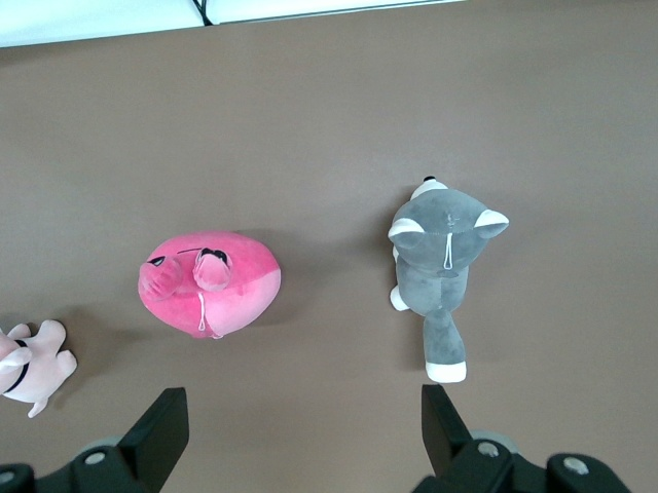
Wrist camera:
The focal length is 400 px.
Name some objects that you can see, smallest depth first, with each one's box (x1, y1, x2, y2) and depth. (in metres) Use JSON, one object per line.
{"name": "pink plush toy", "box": [139, 231, 281, 338], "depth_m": 0.440}
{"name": "gray plush dog", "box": [389, 177, 509, 383], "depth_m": 0.462}
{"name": "pink plush toy", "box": [0, 320, 77, 418], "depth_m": 0.570}

